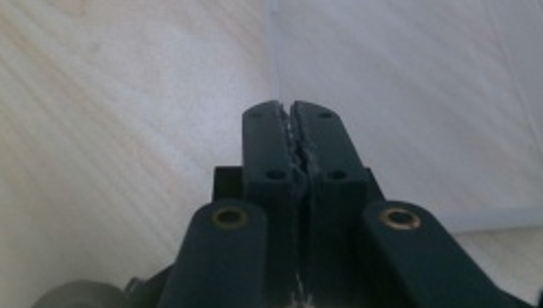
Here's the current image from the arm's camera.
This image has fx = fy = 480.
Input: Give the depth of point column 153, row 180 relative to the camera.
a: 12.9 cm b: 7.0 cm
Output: a
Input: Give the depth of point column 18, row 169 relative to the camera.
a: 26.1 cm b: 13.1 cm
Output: b
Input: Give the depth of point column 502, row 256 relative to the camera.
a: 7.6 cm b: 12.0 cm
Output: b
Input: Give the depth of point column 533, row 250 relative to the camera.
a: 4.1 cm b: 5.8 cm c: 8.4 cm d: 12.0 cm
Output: d
